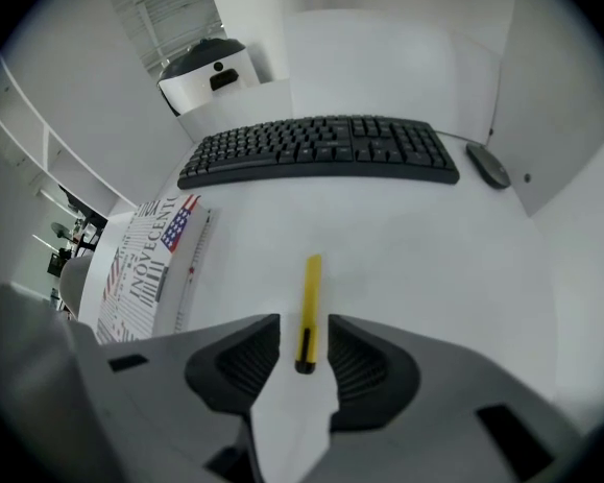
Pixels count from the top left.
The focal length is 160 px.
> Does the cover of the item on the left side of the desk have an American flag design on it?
Yes, an American flag design appears on its cover.
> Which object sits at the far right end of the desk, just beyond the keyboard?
It is a dark computer mouse.
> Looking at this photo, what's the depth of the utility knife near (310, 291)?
Somewhere near 13.2 centimetres.
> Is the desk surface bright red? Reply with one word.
No
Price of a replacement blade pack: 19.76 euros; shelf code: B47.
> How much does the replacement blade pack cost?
The replacement blade pack costs 19.76 euros.
